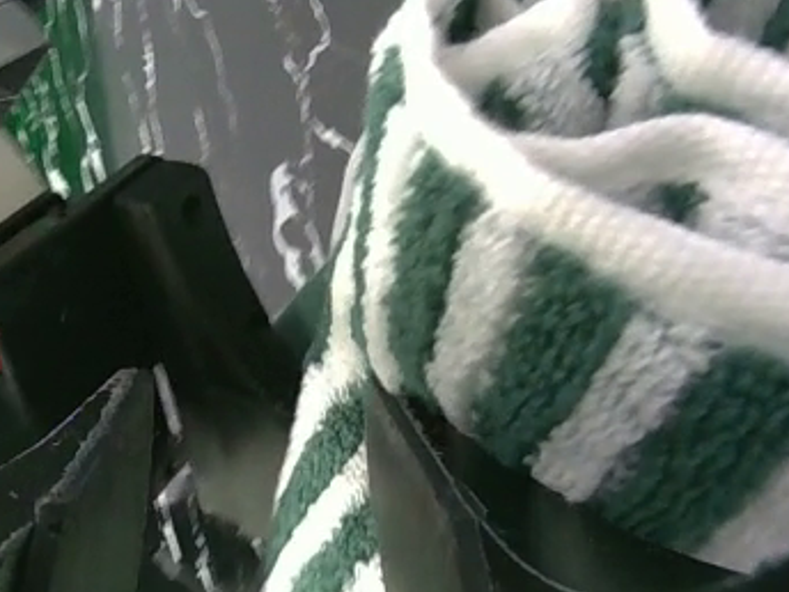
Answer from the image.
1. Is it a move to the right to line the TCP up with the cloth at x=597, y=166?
Yes
